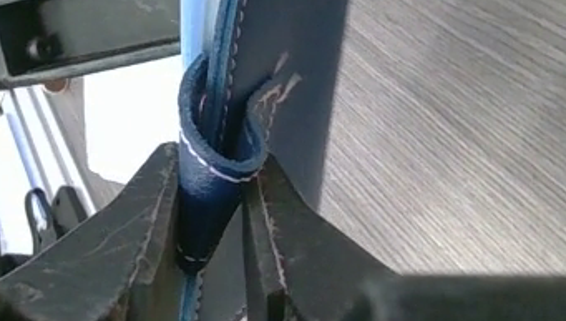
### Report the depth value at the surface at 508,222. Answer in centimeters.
around 28.9 centimeters

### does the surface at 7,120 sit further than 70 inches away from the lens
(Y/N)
N

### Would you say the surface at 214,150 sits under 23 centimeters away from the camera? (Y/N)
Y

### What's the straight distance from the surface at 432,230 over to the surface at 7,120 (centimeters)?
around 53.3 centimeters

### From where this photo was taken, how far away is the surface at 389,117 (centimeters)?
around 34.0 centimeters

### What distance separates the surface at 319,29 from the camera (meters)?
around 0.147 meters

